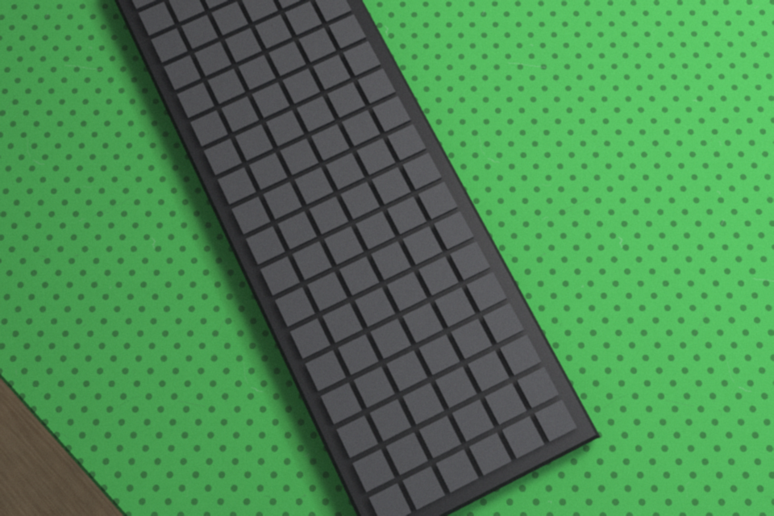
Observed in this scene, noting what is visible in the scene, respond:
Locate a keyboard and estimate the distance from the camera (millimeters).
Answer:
(360, 250), 528 millimeters

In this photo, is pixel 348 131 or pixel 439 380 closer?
pixel 439 380

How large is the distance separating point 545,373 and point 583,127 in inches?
5.83

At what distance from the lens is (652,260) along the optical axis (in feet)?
1.778

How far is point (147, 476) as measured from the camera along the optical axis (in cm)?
51.6

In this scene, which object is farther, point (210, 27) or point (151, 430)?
point (210, 27)

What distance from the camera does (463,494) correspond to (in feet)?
1.633

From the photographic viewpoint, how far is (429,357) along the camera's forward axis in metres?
0.513

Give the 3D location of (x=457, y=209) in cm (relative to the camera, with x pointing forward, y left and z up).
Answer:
(53.7, -3.9, 2.7)

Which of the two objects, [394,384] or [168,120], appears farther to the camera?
[168,120]

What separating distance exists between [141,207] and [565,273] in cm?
24.1

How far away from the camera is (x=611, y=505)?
50.9cm

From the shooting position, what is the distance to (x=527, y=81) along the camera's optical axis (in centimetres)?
57.1

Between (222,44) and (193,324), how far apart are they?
0.162 meters

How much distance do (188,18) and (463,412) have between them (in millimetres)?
274

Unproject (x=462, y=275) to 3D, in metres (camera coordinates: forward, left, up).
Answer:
(0.524, -0.040, -0.009)

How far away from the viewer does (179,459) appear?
1.700ft

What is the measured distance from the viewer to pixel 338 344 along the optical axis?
518 millimetres
